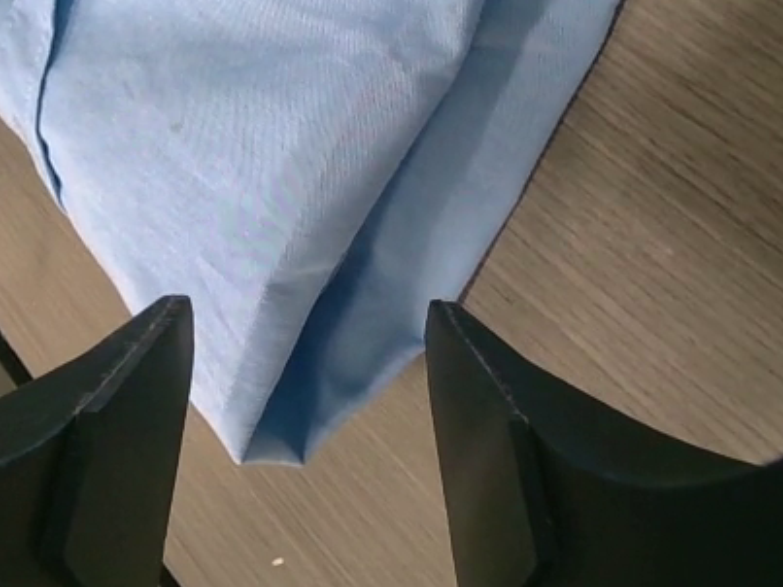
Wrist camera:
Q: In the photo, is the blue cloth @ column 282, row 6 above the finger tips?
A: yes
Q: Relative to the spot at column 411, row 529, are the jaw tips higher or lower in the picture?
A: higher
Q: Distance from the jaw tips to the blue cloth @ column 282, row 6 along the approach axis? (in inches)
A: 2.9
